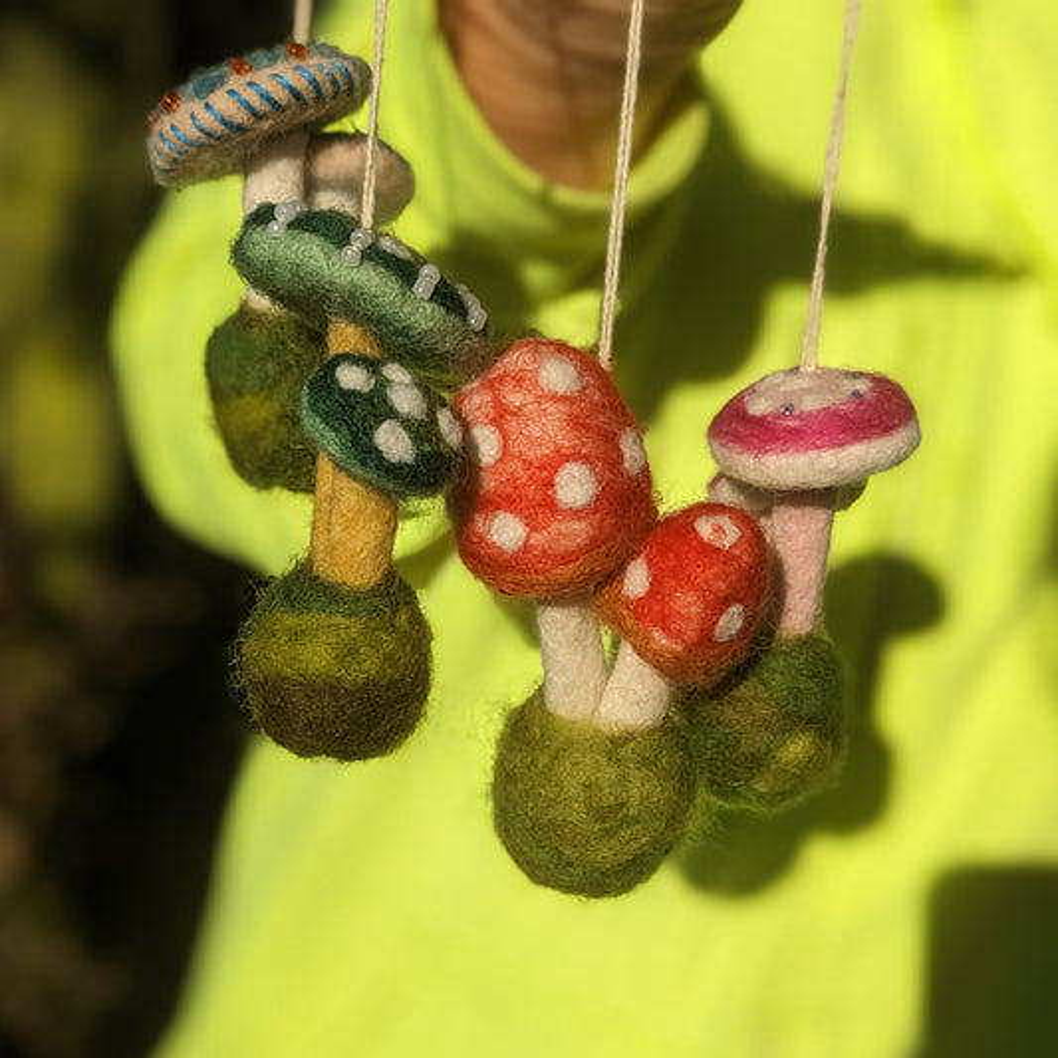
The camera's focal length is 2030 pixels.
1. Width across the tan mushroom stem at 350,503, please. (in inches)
Measured across, the tan mushroom stem at 350,503 comes to 0.6 in.
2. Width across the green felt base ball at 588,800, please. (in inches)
Measured across, the green felt base ball at 588,800 comes to 1.4 in.
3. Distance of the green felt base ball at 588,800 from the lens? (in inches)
By my estimate, the green felt base ball at 588,800 is 14.6 in from the camera.
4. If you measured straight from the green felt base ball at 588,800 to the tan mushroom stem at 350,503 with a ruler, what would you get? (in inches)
Going straight from the green felt base ball at 588,800 to the tan mushroom stem at 350,503 covers 2.8 in.
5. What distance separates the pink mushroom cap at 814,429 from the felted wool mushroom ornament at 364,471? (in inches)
The estimated distance from the felted wool mushroom ornament at 364,471 to the pink mushroom cap at 814,429 is 3.1 in.
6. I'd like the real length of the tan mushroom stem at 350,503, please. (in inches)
Judging from the image, the tan mushroom stem at 350,503 is about 1.9 in long.
